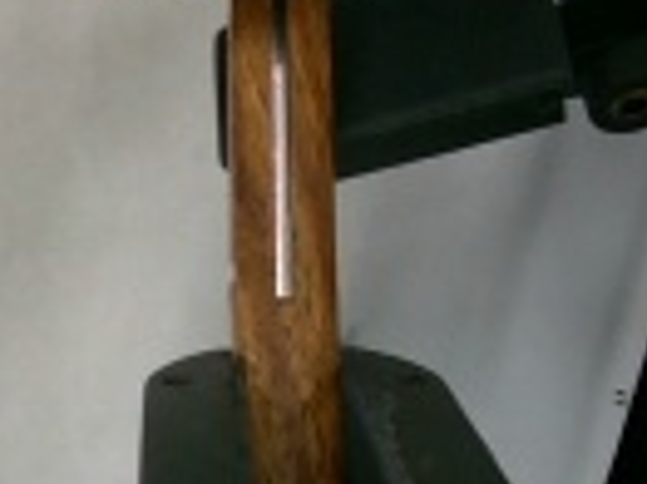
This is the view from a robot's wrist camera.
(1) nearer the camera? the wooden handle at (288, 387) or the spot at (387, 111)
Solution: the wooden handle at (288, 387)
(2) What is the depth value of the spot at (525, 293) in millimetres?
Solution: roughly 194 mm
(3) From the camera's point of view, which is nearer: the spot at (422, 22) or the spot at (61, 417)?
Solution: the spot at (422, 22)
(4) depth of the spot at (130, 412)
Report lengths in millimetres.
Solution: roughly 173 mm
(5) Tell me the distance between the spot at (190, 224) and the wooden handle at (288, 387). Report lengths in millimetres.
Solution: roughly 99 mm
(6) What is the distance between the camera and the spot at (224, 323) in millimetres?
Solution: roughly 180 mm
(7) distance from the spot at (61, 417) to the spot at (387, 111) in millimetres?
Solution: roughly 78 mm
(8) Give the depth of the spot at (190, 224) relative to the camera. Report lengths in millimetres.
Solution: roughly 184 mm
